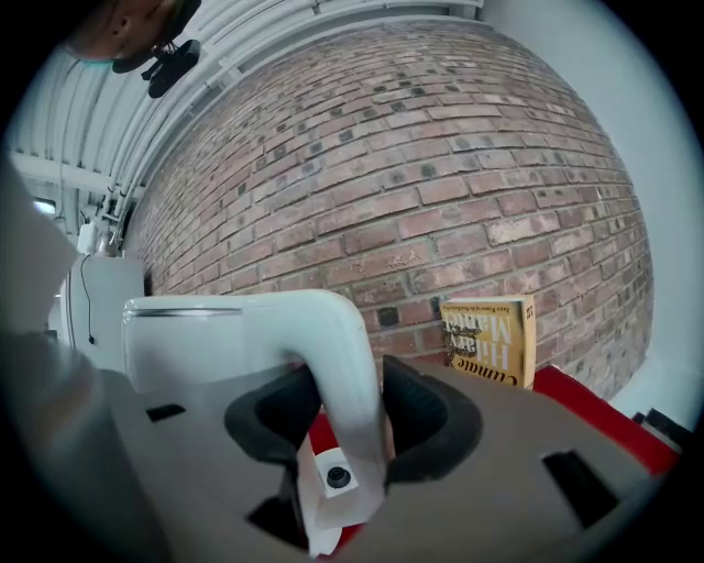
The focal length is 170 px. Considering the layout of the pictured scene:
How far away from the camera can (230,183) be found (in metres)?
0.463

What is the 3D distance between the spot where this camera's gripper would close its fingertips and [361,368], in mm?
40

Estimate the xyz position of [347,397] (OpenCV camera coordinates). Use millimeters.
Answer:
(-2, 55, 69)

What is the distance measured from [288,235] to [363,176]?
0.229 meters

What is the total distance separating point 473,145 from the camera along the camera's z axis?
0.921 feet

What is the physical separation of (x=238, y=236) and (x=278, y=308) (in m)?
0.500

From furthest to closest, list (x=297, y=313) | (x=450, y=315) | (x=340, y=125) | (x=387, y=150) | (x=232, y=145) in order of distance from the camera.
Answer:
(x=232, y=145) > (x=340, y=125) > (x=387, y=150) > (x=450, y=315) > (x=297, y=313)

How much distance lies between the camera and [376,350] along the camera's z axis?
338 mm

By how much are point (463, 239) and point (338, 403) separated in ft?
1.164

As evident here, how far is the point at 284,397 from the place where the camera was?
6.0 centimetres

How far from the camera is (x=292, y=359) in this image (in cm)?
8.0

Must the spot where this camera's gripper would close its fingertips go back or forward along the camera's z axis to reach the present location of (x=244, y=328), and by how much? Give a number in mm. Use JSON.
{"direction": "back", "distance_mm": 30}

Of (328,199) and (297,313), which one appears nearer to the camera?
(297,313)

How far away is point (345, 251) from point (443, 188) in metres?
0.254

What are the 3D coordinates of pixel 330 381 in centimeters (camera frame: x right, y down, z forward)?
(-1.0, 4.7, 7.0)

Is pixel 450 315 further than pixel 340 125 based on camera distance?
No

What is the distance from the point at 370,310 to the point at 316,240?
0.201m

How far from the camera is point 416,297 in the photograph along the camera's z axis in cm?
32.0

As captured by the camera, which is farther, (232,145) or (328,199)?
(232,145)

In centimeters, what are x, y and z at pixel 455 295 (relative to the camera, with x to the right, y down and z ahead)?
(20.8, 3.2, 30.0)

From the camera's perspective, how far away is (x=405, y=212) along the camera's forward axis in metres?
0.328

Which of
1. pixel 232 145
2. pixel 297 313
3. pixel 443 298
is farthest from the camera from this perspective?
pixel 232 145

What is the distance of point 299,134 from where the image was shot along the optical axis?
0.395 meters

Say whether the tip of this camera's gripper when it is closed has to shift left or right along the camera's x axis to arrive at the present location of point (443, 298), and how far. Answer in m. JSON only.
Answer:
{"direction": "right", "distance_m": 0.191}

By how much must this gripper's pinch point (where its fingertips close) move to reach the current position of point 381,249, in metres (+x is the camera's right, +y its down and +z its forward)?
(0.068, -0.116, 0.233)

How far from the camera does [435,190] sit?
0.309 m

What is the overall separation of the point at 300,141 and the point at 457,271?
1.755 ft
